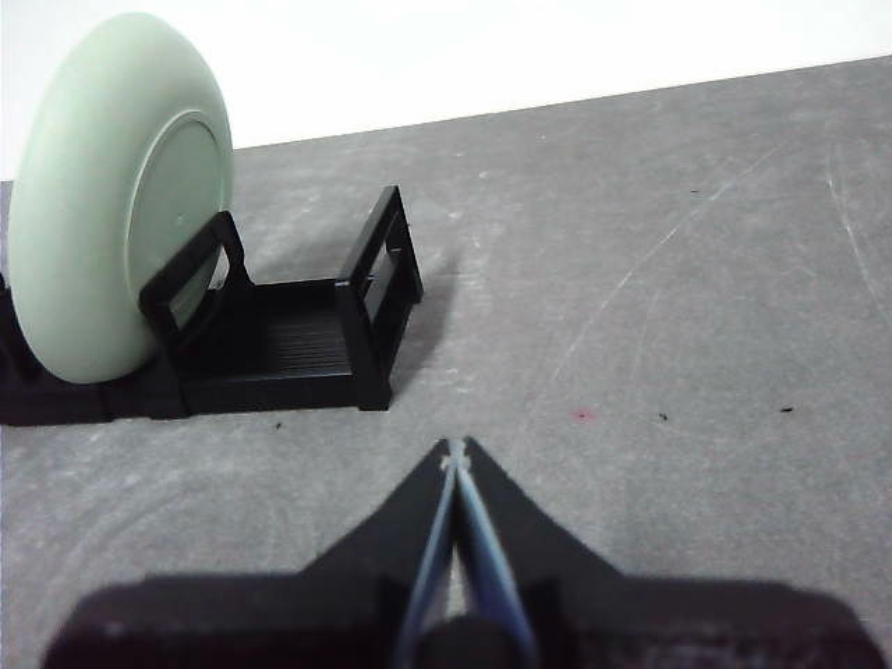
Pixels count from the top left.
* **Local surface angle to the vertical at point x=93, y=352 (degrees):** 28°
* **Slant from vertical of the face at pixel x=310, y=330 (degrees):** 89°
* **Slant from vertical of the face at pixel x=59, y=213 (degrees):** 6°
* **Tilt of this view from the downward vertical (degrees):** 56°
